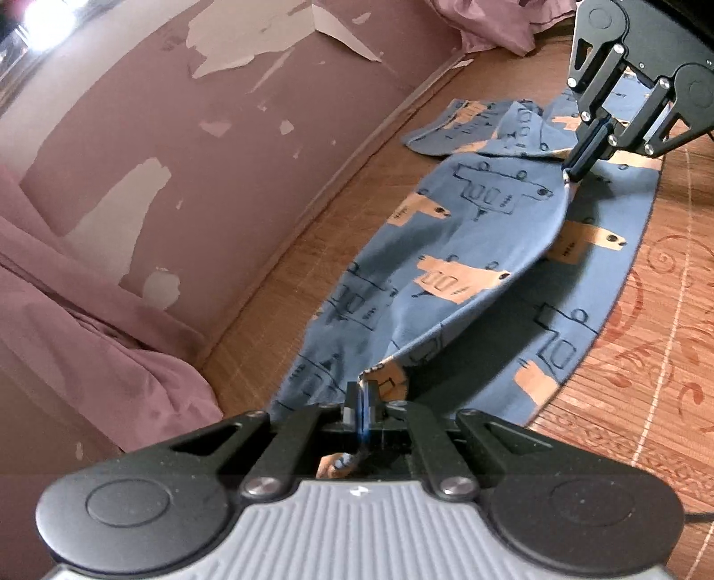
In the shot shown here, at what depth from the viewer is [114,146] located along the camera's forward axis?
355 mm

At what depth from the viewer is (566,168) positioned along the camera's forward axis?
202mm

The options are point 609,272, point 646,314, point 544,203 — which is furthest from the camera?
point 544,203

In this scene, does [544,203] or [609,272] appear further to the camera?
[544,203]

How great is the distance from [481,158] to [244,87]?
416mm

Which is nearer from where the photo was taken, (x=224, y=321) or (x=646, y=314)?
(x=646, y=314)

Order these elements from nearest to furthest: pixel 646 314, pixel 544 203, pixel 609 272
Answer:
pixel 646 314
pixel 609 272
pixel 544 203

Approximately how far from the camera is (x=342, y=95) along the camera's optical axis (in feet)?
1.774

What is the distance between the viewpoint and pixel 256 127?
1.560 ft

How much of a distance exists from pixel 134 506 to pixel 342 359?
0.675 ft

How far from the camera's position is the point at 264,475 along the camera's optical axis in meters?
0.063

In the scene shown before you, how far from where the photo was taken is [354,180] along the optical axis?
49.2 cm

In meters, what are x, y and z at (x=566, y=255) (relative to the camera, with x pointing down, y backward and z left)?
(-0.038, -0.196, -0.142)

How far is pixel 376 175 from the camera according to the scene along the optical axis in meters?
0.457

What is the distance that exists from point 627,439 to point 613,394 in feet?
0.088

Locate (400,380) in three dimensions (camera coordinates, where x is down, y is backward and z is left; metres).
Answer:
(0.038, -0.180, -0.022)

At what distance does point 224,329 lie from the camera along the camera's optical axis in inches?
17.69

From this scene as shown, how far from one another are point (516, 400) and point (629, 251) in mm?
129

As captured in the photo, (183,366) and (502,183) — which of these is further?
(183,366)

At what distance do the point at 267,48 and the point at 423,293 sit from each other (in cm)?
53.9

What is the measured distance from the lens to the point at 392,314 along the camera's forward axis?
24.8 cm

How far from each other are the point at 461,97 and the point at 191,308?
1.891 ft

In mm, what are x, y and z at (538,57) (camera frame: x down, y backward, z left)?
(-476, -418, -332)
